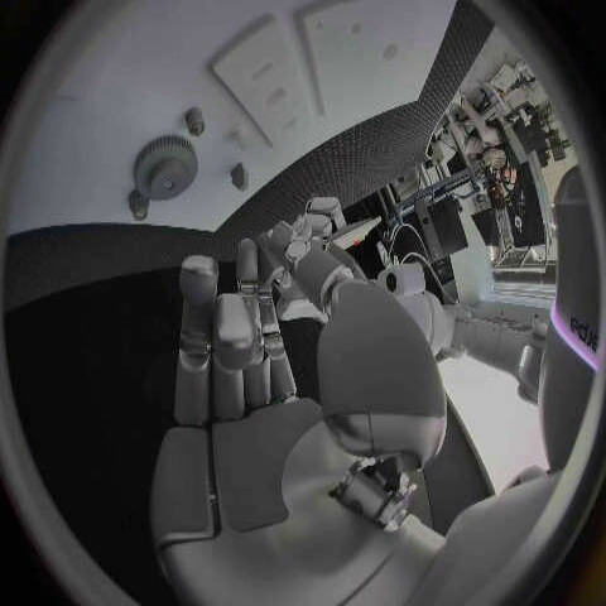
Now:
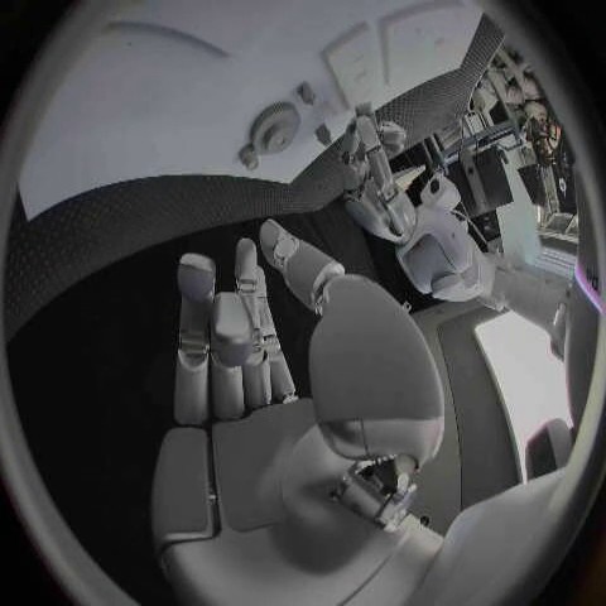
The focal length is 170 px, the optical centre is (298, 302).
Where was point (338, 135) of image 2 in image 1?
[267, 178]
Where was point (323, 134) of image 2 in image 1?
[239, 176]
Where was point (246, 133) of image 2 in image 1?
[130, 174]
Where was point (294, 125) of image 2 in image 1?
[188, 165]
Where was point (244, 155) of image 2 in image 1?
[132, 202]
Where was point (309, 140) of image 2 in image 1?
[226, 183]
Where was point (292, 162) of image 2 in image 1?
[209, 208]
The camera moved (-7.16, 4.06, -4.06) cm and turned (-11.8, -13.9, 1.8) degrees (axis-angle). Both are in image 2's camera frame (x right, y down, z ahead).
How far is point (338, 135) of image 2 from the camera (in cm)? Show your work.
Same point in image 1: (267, 178)
Lens distortion: too large to triangulate
Depth ≈ 24.0 cm
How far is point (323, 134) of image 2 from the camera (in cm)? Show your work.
Same point in image 1: (239, 176)
Lens distortion: too large to triangulate
Depth ≈ 19.8 cm
